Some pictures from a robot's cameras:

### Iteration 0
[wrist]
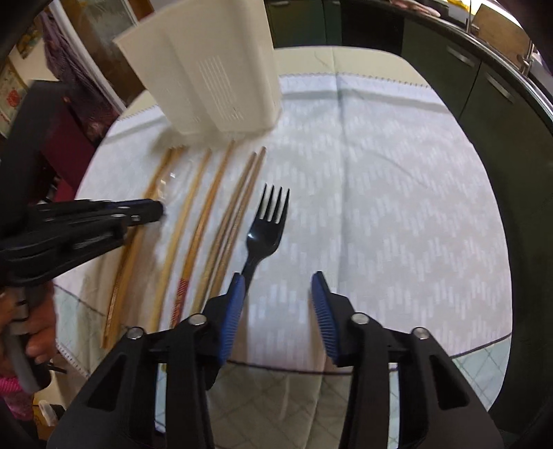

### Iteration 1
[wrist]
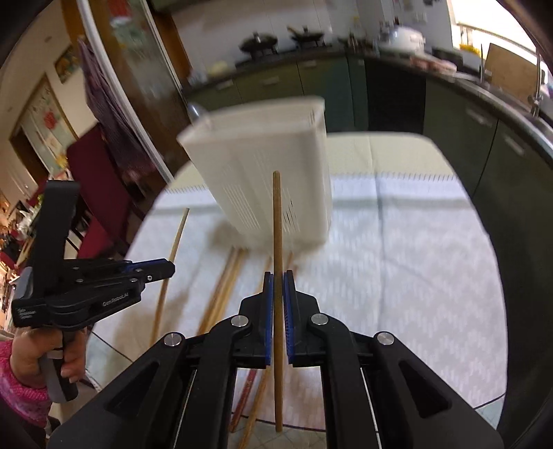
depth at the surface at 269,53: 130.0 cm
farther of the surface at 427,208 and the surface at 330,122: the surface at 330,122
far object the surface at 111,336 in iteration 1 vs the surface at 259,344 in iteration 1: the surface at 111,336 in iteration 1
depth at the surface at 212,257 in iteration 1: 29.2 cm
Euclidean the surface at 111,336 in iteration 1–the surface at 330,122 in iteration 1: 189.8 cm
